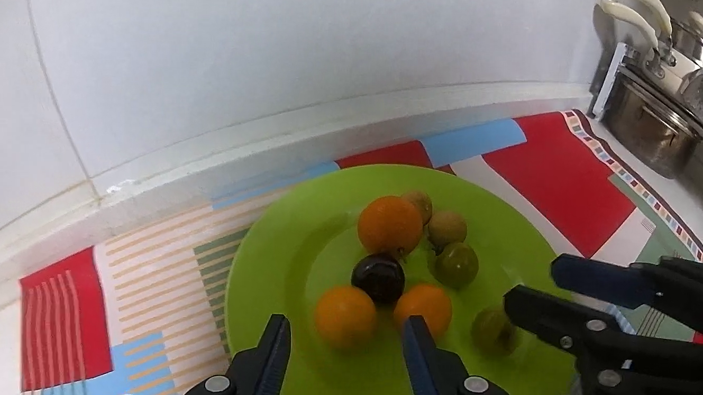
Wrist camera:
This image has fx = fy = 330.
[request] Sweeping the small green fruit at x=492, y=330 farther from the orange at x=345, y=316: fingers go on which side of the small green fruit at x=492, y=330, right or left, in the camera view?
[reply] left
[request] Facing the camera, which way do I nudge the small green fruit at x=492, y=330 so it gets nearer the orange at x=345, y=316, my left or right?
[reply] right
